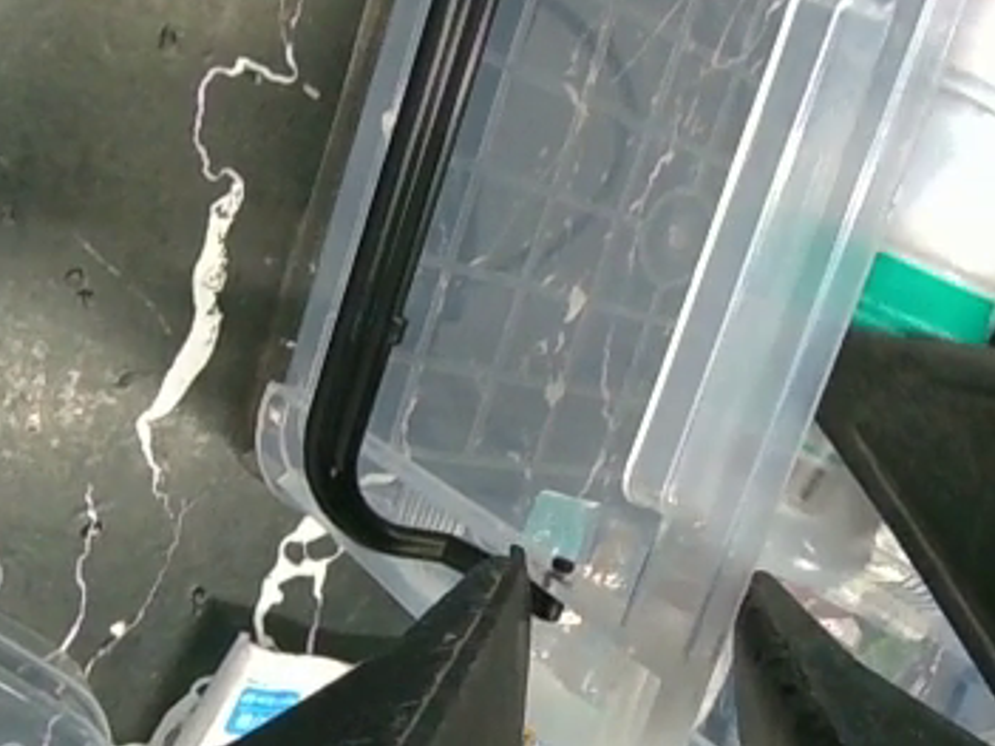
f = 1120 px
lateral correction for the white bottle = 0.05 m right
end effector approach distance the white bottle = 0.05 m
